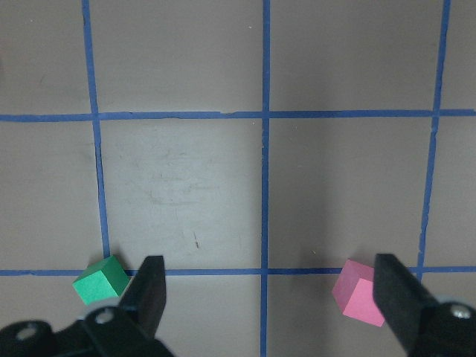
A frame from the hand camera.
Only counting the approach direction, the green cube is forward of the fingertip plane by 28.7 centimeters.
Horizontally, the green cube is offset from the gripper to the left.
